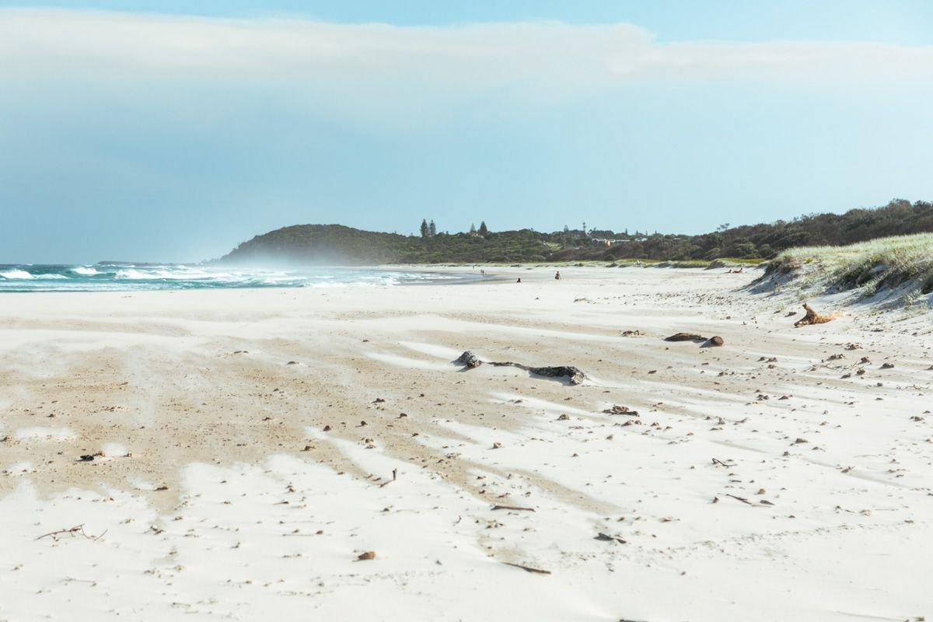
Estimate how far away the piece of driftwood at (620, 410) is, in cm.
703.1
